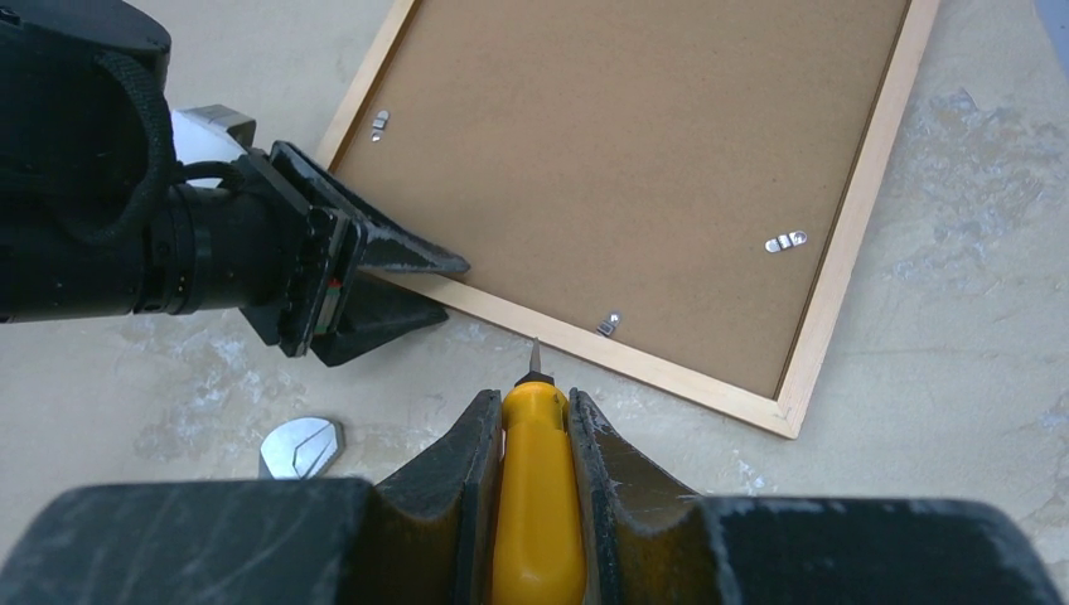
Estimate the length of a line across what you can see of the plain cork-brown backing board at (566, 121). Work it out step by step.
Physical span: about 33.8 cm
Endpoints: (365, 56), (867, 220)
Apparent span = sqrt((867 - 365)^2 + (220 - 56)^2) = 528 px
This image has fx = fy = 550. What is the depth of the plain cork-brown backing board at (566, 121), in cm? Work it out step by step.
Distance = focal length * physical span / apparent span = 550 * 33.8 / 528 = 35.2 cm
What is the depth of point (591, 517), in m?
0.080
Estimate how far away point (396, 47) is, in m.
0.382
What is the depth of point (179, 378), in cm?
36.4
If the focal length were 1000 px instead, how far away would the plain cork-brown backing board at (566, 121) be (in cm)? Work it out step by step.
Distance = focal length * physical span / apparent span = 1000 * 33.8 / 528 = 64.0 cm
